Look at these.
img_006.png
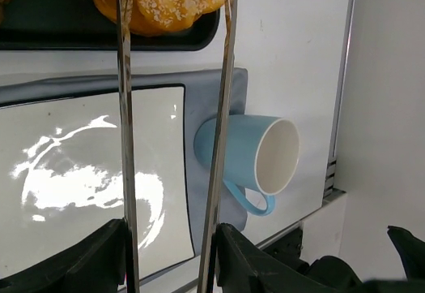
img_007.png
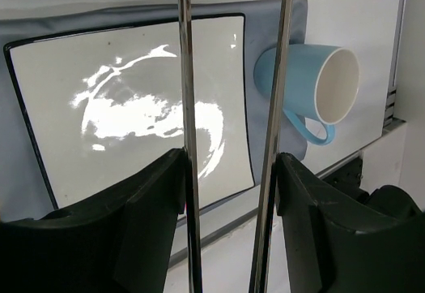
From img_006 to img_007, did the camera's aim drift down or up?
Down
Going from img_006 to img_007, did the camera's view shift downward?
Yes
